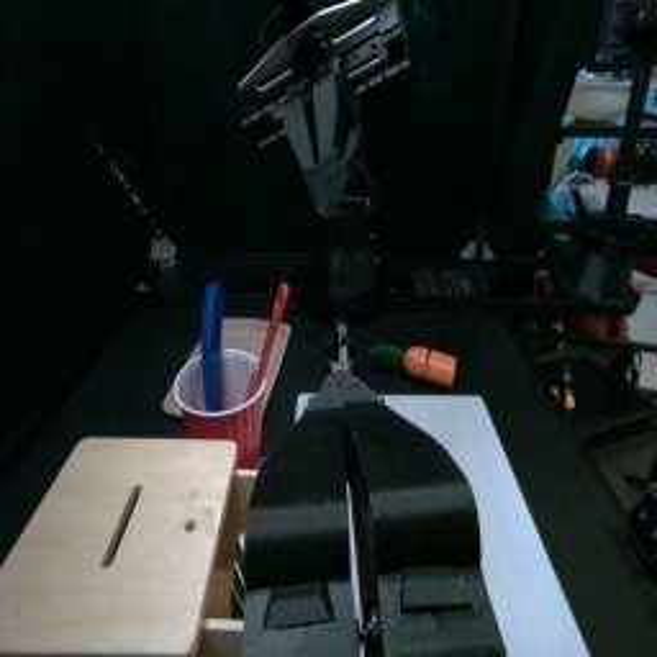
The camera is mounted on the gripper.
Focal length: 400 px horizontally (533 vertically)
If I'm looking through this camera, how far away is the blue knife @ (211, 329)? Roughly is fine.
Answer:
about 39 centimeters
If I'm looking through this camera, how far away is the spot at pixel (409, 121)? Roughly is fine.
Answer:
about 77 centimeters
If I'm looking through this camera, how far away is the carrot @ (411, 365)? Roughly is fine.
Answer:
about 54 centimeters
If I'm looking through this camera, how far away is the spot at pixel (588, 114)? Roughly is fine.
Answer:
about 90 centimeters
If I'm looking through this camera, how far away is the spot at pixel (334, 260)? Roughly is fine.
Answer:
about 65 centimeters
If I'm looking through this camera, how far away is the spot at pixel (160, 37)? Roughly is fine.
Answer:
about 72 centimeters
